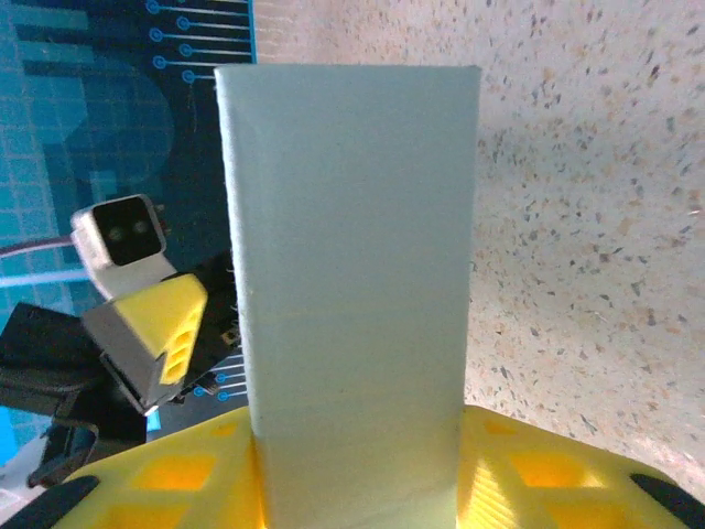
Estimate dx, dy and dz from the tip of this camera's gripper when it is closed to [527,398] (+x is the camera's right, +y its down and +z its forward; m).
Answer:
(0.065, 0.015, 0.071)

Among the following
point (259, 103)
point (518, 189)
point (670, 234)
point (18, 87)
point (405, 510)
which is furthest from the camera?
point (18, 87)

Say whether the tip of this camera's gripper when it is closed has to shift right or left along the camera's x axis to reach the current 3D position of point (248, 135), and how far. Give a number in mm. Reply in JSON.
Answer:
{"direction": "left", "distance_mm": 17}

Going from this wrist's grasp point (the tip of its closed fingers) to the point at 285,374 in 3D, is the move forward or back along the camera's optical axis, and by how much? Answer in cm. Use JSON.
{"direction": "back", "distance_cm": 2.1}

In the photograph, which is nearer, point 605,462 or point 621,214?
point 605,462

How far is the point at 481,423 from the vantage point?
0.264 ft

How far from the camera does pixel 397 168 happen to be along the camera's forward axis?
6.7cm

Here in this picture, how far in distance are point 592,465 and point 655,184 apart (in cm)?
8.1

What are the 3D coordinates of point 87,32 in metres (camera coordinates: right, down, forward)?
(-0.372, -0.330, 0.596)

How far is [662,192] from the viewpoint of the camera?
0.359 feet

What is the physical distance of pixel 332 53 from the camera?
0.32 metres

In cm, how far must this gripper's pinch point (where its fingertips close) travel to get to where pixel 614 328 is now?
8.4

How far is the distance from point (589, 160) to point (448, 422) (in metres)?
0.09

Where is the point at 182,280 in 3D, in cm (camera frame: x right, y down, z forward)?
(-8.6, 0.6, 21.5)

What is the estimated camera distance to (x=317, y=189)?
65 millimetres

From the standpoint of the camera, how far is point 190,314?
0.21 meters

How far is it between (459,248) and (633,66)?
0.09 meters

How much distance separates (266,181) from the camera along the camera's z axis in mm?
64

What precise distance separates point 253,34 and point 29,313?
558mm

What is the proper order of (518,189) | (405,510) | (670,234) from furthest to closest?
(518,189) > (670,234) > (405,510)

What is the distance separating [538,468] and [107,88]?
0.73 metres

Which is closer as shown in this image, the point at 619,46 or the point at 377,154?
the point at 377,154

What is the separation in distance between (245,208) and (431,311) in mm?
35

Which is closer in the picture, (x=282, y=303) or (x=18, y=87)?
(x=282, y=303)

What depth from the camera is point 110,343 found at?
0.21 m

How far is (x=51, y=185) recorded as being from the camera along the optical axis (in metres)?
0.62

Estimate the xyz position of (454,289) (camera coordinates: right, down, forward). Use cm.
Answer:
(1.7, 0.3, 7.4)
